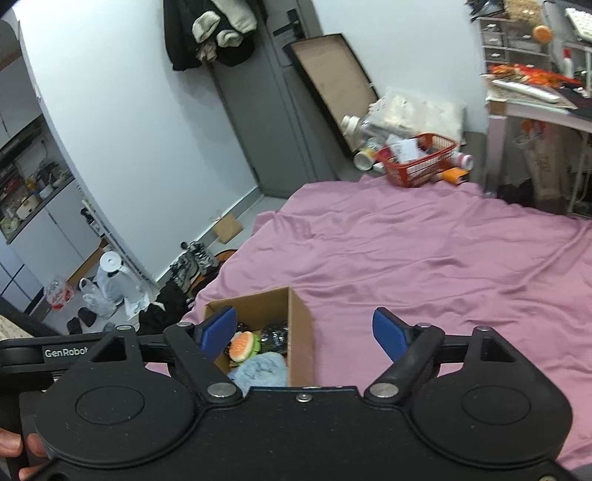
Input: the depth at the spot at (130, 131)?
Output: 108.8 centimeters
Input: the depth at the spot at (520, 339)?
Output: 28.2 centimeters
Input: the depth at the spot at (349, 313)?
Output: 43.5 centimeters
Input: the depth at the spot at (235, 222)?
Output: 158.8 centimeters
Input: the depth at the spot at (362, 105)?
Output: 91.9 centimeters
Input: the depth at the spot at (178, 195)?
Output: 139.2 centimeters
Input: Say the depth of the spot at (514, 91).
Output: 39.3 centimeters
